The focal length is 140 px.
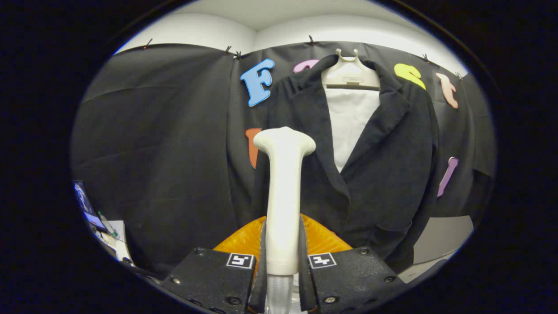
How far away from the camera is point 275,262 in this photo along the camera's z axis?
68 millimetres

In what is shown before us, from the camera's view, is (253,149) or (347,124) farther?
(253,149)

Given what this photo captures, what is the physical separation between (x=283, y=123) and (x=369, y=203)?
256 millimetres

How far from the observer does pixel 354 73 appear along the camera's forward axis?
0.753 feet

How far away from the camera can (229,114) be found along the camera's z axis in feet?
2.727

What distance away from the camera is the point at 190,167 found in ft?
2.247

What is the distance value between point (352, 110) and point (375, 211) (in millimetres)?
232

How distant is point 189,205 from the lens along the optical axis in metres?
0.681

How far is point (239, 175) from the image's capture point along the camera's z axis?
0.853 meters

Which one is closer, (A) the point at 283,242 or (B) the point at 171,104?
(A) the point at 283,242

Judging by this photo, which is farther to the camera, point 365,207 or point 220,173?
point 220,173

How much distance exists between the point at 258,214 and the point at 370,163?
0.329 meters

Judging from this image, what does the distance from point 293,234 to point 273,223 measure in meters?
0.019

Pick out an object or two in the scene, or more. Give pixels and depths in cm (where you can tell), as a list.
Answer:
- pale hanger [350, 74]
- dark jacket [375, 166]: 21.7 cm
- small screen [86, 204]
- garment steamer [283, 188]: 12.0 cm

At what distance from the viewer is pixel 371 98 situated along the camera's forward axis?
21.0cm

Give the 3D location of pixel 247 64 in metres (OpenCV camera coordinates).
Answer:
(-0.232, -0.745, 0.793)

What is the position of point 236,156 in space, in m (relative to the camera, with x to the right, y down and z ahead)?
(-0.259, -0.007, 0.845)

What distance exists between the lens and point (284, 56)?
0.699m
